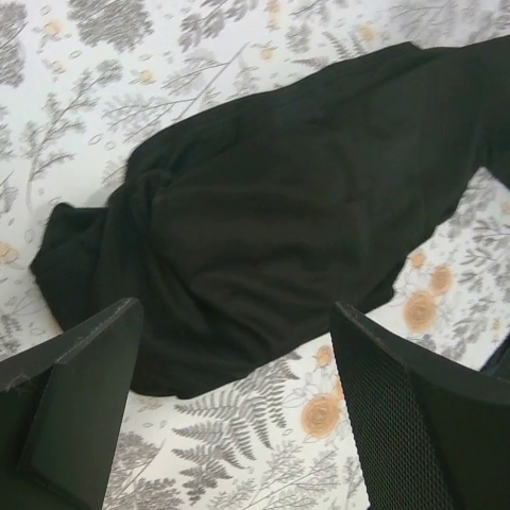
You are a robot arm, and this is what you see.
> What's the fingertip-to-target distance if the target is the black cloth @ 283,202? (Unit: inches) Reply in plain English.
The black cloth @ 283,202 is 6.4 inches away.
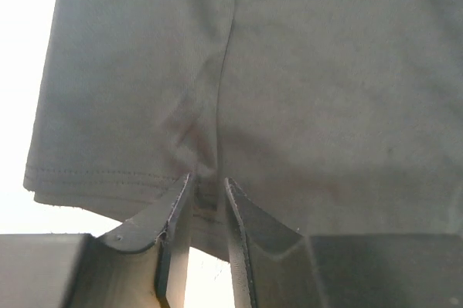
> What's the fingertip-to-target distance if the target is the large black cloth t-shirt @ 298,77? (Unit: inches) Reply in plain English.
The large black cloth t-shirt @ 298,77 is 2.9 inches away.
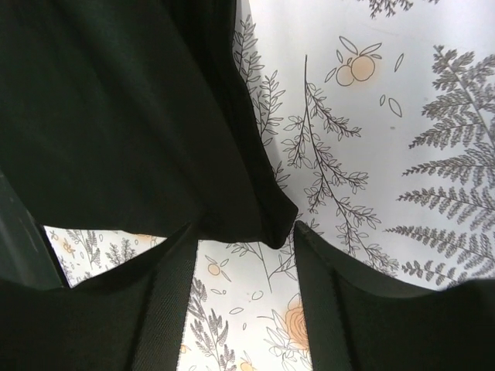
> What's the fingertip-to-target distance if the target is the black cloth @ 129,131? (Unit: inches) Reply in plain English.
The black cloth @ 129,131 is 3.4 inches away.
